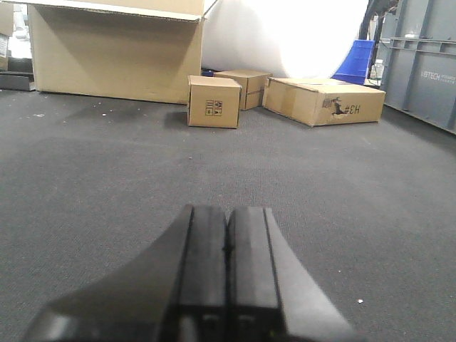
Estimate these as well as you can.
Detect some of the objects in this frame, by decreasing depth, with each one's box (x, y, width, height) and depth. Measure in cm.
blue plastic bin: [332, 40, 43, 45], 143.2 cm
large white plastic bag: [202, 0, 166, 78], 103.3 cm
gray plastic crate: [381, 0, 75, 133], 103.2 cm
brown cardboard box: [214, 70, 58, 40], 97.4 cm
brown cardboard box: [7, 0, 197, 104], 93.2 cm
brown cardboard box: [263, 78, 122, 48], 87.2 cm
brown cardboard box: [187, 76, 55, 52], 76.3 cm

